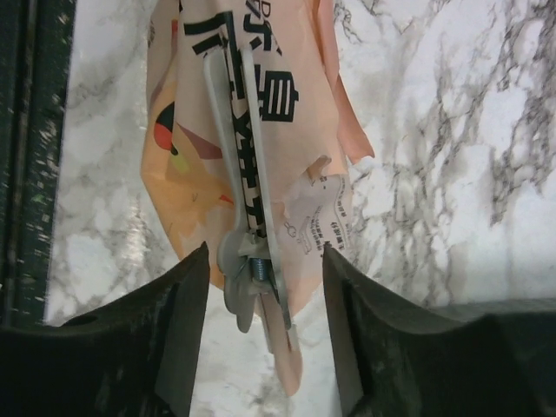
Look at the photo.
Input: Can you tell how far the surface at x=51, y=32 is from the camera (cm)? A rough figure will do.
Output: 26 cm
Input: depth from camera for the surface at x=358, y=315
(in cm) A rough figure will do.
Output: 9 cm
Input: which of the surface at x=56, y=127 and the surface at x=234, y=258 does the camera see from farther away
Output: the surface at x=56, y=127
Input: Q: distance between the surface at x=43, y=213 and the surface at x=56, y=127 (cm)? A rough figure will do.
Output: 7 cm
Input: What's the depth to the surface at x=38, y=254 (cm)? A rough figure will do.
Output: 28 cm
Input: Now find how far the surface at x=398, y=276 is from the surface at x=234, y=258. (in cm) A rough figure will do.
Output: 22 cm
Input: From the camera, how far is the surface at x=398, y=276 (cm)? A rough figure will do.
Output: 31 cm
